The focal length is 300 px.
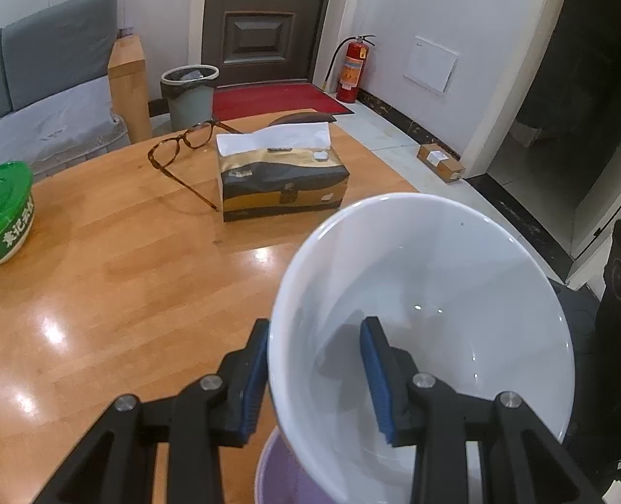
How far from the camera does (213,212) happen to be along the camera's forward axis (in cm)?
36.1

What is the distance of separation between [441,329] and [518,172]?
2.250m

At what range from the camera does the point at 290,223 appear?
36.8cm

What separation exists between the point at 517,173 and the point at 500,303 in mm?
2189

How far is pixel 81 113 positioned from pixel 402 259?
1.127m

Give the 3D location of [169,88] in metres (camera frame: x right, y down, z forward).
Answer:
(-0.618, -0.709, 1.040)

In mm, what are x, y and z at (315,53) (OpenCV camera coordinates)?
(29, -1442, 1812)

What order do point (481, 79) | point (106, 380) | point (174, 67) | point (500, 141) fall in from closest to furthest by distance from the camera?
point (106, 380), point (481, 79), point (174, 67), point (500, 141)

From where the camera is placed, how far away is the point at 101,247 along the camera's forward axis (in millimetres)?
297

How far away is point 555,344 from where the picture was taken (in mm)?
90

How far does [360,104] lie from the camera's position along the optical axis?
184.5 centimetres

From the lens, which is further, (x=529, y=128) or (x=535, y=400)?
(x=529, y=128)

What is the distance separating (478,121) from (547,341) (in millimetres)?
1548

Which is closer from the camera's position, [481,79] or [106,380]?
[106,380]

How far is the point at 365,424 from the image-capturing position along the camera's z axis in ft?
0.366

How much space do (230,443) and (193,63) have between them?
1752 mm

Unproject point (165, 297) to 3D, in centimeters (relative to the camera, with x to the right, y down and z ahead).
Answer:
(-14.9, 4.7, 27.6)

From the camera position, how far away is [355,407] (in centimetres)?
11.4

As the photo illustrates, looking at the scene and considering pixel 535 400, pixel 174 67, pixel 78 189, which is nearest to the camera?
pixel 535 400

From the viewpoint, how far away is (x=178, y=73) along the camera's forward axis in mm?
1152

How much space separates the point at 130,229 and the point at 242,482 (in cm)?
30.6

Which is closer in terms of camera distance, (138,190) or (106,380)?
(106,380)

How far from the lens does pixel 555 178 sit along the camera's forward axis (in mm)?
1935
